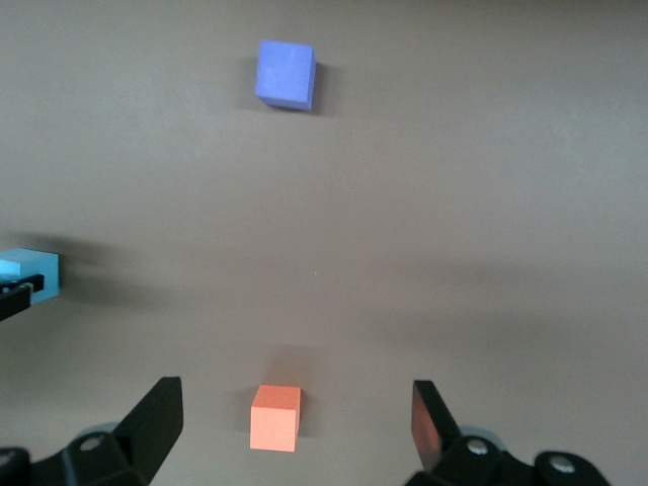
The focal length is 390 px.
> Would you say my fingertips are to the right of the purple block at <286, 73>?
yep
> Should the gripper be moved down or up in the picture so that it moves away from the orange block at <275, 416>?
up
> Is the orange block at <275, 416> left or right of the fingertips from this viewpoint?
left
